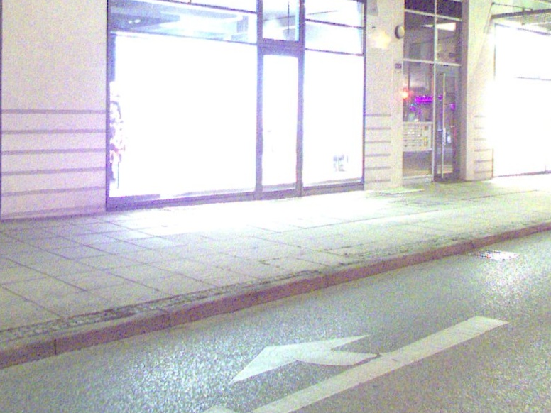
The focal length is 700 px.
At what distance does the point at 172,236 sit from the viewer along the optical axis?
8024 mm

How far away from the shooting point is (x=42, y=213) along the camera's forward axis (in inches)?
344

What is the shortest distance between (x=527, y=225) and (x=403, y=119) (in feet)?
25.9

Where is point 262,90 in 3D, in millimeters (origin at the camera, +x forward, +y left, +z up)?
(11623, 222, 1831)

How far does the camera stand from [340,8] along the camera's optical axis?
15083 mm

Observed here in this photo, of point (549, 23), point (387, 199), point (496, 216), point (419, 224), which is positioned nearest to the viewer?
point (419, 224)

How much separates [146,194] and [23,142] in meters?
2.22

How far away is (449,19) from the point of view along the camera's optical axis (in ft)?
55.6

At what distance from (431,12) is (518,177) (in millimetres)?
4344

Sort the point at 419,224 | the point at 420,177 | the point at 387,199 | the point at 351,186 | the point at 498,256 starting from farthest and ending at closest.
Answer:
the point at 420,177 → the point at 351,186 → the point at 387,199 → the point at 419,224 → the point at 498,256

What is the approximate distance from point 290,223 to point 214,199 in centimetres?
204

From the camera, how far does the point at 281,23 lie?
16176mm

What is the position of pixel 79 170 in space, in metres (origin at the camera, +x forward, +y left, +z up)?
(9.11, 2.59, 0.44)

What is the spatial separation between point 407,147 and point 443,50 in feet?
10.5

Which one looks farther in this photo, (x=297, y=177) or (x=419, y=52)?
(x=419, y=52)

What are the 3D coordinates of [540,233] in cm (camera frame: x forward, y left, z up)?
(1029, -344, -31)

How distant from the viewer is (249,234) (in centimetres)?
847

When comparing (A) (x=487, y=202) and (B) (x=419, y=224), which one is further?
(A) (x=487, y=202)

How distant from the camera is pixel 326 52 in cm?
1548

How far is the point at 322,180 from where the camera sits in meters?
13.1

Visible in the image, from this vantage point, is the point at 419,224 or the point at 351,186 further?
the point at 351,186

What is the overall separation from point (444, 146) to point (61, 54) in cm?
989

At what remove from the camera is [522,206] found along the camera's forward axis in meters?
12.3
